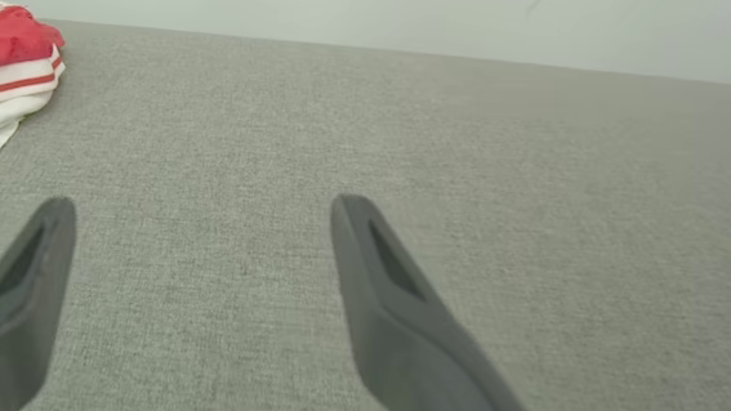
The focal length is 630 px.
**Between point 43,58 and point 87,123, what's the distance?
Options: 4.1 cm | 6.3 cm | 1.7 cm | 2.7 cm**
4.1 cm

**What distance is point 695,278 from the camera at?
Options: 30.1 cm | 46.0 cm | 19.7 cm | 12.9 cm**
30.1 cm

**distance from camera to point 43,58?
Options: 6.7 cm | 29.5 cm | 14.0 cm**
29.5 cm

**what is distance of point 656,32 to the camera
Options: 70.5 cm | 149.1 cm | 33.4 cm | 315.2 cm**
70.5 cm

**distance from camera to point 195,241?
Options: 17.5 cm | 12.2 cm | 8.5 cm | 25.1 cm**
25.1 cm

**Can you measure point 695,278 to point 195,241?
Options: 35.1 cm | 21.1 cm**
21.1 cm

